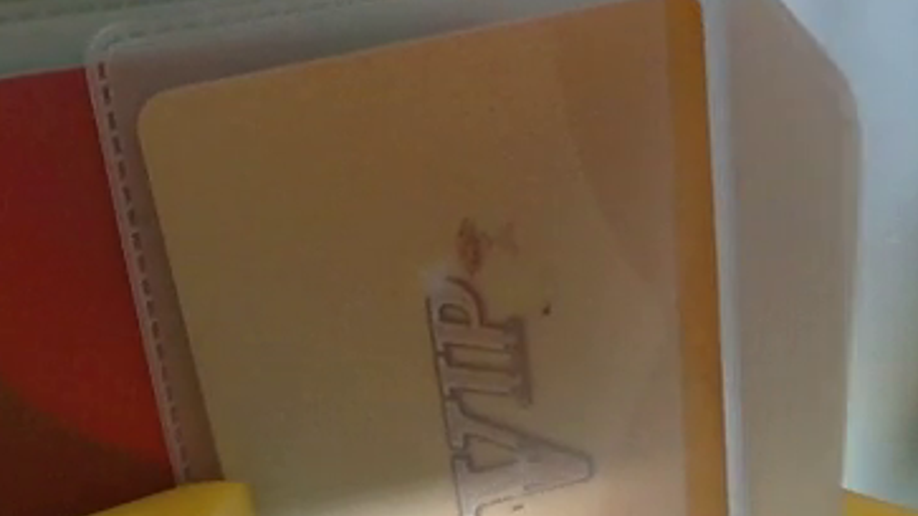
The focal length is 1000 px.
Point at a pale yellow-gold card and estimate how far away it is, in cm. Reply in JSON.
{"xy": [443, 254], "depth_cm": 9.7}
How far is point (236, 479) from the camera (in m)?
0.094
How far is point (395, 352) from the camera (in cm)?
9.7
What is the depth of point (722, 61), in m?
0.108
